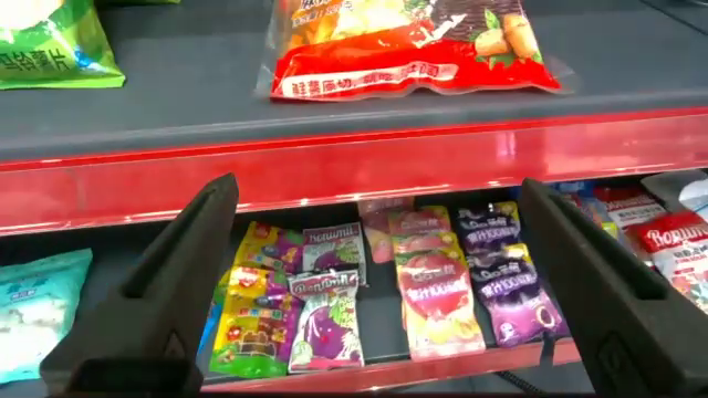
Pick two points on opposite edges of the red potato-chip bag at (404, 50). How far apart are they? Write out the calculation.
Real size ≈ 15.6 cm
Endpoints: (281, 50), (539, 50)
Size in the image = 539 - 281 = 258 px
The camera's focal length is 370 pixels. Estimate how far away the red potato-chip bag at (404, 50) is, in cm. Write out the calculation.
Depth = focal length × real size / size in the image = 370 × 15.6 / 258 = 22.4 cm
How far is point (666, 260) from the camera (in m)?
0.60
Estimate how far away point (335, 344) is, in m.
0.51
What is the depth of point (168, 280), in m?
0.08
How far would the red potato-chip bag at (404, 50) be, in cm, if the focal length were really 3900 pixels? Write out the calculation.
Depth = focal length × real size / size in the image = 3900 × 15.6 / 258 = 235.8 cm
